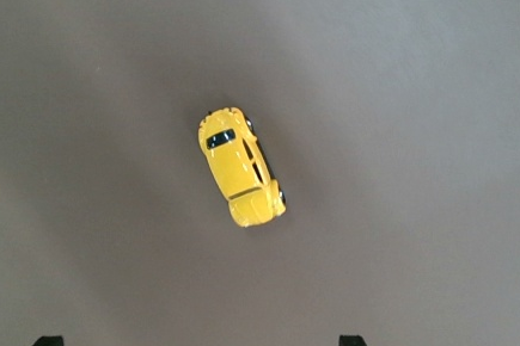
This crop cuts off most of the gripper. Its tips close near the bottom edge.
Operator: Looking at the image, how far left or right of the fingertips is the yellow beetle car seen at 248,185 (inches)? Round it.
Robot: 1 in right
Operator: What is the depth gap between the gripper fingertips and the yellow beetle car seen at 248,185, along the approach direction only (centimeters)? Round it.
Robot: about 22 cm
